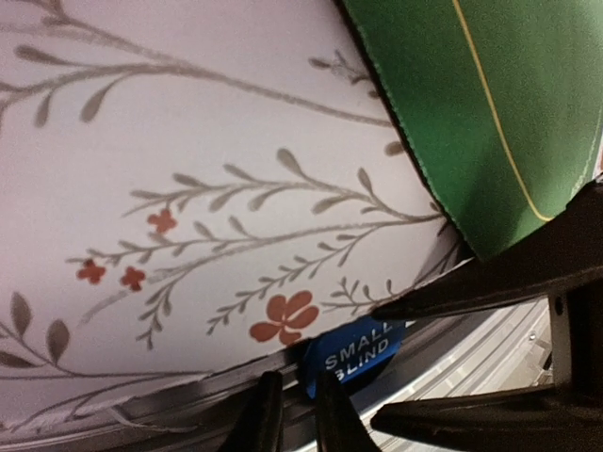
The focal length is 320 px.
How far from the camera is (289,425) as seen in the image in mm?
63

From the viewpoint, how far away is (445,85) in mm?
66

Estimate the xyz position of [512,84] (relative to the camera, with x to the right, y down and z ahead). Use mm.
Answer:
(72, -46, 85)

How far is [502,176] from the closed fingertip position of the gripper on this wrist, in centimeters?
9.7

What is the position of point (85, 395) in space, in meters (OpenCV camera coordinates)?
(-0.040, 0.032, 0.045)

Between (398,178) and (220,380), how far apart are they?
7.5 centimetres

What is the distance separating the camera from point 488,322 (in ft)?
0.47

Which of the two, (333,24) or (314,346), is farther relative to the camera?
(314,346)

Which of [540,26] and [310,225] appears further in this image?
[540,26]

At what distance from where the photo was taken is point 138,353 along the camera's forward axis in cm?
4.9

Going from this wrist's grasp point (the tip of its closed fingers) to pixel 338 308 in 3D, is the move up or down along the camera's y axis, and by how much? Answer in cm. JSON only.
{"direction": "up", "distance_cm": 3.2}

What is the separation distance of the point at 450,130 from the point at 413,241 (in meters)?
0.03

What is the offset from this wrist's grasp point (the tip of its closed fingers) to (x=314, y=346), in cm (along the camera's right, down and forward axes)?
(0.5, -1.3, 0.2)

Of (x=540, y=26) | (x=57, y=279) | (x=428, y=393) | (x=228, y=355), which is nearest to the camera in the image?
(x=57, y=279)

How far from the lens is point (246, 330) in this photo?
0.197 feet

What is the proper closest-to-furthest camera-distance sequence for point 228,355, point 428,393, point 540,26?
point 228,355 < point 540,26 < point 428,393

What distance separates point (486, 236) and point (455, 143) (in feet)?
0.14

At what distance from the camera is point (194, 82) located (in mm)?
42

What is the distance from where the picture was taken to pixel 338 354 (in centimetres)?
10.1

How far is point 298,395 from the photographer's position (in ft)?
0.25

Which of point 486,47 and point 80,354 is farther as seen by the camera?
point 486,47

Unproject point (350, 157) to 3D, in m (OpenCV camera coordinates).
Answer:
(0.010, -0.012, 0.061)

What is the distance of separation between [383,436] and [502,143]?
5.02 inches

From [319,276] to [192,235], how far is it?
1.13 inches

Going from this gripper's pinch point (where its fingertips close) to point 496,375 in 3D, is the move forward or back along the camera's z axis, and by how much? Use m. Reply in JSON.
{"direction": "forward", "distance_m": 0.099}

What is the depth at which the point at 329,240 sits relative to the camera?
0.211ft

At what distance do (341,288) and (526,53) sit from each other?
109 mm
